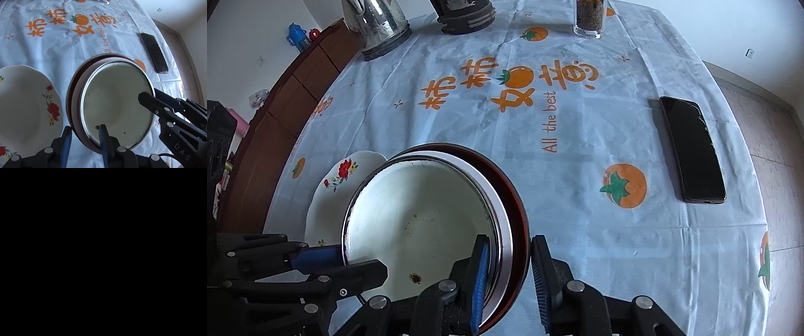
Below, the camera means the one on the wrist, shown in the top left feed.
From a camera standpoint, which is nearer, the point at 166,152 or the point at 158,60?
the point at 166,152

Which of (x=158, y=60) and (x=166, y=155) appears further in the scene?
(x=158, y=60)

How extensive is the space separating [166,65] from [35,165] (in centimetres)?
44.9

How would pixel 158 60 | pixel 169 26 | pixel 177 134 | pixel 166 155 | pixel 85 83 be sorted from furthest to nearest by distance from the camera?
pixel 169 26 > pixel 158 60 > pixel 166 155 > pixel 85 83 > pixel 177 134

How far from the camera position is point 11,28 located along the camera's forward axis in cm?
21.6

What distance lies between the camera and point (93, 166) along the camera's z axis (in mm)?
187

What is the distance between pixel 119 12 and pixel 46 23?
0.289 meters

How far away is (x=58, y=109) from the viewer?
0.162m

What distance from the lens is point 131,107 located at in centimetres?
16.5

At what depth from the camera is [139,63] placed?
324 mm

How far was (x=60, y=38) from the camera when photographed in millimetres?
256

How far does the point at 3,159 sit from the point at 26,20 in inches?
14.10

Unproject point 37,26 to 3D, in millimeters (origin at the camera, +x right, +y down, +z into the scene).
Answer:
(-173, -168, 245)

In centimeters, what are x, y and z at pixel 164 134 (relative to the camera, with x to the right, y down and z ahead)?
(6.1, 4.5, 9.0)

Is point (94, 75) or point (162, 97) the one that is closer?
point (94, 75)

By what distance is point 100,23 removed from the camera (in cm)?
32.7

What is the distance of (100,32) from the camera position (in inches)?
12.13

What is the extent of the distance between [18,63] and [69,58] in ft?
0.398

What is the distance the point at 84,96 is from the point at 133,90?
0.275 ft

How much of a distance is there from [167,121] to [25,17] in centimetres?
41.3

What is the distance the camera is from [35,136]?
0.508ft

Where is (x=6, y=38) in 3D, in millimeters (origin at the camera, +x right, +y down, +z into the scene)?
(-250, -137, 202)

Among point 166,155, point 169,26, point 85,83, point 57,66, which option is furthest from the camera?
point 169,26
